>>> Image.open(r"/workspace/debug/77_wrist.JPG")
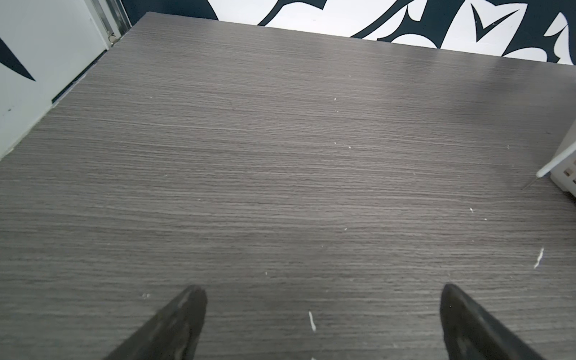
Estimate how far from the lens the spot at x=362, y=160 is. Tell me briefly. Estimated at 22.7 cm.
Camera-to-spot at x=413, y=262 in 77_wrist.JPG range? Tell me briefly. Its depth is about 17.1 cm.
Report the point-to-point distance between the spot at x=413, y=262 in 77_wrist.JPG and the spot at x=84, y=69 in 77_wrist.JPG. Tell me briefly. Close to 46.6 cm.
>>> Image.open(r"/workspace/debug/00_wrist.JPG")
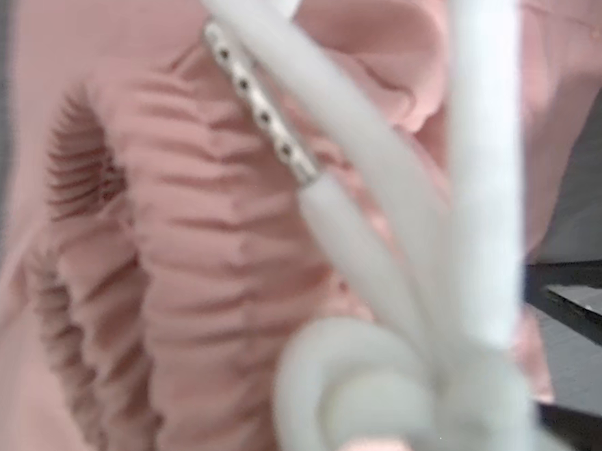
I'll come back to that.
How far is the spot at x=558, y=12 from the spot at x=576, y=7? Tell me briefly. ~1.0 cm
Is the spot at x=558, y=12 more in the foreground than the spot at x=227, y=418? no
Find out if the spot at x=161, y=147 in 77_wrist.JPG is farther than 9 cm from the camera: yes
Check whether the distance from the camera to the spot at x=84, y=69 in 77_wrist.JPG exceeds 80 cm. no
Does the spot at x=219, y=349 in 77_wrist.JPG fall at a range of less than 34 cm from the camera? yes
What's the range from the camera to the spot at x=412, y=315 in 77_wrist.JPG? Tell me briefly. Looks like 15.3 cm.
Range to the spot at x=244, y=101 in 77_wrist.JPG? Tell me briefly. 27.4 cm or so.
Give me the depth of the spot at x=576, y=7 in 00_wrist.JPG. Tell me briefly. Maybe 25.4 cm.
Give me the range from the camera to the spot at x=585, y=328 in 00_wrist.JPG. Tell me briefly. That's 26.9 cm.
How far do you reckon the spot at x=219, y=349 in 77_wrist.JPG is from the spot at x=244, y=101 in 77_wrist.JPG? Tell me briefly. My estimate is 21.3 cm.
